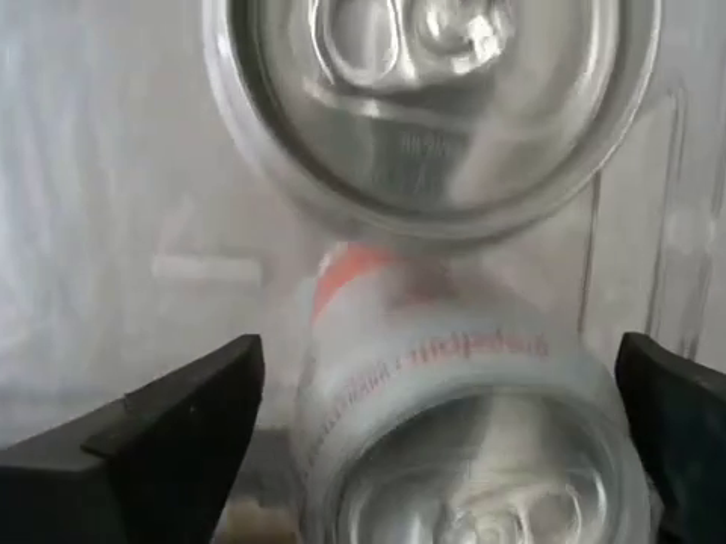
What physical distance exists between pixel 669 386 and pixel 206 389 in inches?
3.18

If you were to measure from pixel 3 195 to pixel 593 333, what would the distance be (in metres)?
0.252

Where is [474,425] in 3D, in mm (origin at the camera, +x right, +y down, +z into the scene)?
(19, 27, 84)

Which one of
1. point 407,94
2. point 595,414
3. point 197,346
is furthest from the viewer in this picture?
point 197,346

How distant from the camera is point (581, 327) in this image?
22.2 centimetres

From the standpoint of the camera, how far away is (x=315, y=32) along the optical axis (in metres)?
0.184

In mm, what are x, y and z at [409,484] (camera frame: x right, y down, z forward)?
(8, 38, 87)

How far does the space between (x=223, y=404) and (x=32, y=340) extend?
0.162 metres

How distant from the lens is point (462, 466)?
0.086 meters

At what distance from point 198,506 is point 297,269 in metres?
0.132

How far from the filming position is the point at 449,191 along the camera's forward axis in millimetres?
203

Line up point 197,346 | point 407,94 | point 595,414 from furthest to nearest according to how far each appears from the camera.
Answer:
point 197,346 → point 407,94 → point 595,414

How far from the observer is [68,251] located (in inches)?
7.86

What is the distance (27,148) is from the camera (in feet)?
0.622

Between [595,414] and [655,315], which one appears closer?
[595,414]

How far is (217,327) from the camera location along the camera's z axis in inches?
8.31

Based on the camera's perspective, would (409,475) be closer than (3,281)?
Yes

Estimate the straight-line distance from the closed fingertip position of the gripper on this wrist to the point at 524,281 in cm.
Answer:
12.0

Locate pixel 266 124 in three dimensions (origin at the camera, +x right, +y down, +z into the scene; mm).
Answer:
(-37, -57, 192)

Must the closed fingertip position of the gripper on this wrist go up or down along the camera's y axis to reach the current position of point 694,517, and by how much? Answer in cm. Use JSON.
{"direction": "down", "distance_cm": 2.2}

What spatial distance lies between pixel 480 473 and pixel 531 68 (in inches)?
6.53

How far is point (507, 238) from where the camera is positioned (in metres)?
0.209

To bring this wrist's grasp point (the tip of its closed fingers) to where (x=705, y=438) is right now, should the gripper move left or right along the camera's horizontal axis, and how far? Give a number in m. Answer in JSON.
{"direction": "right", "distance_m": 0.037}

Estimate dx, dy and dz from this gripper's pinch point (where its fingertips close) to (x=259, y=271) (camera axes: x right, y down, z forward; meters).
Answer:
(-0.061, -0.020, 0.098)

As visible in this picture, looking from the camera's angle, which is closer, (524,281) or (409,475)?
(409,475)

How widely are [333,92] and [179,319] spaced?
112 mm

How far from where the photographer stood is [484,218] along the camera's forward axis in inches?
8.11
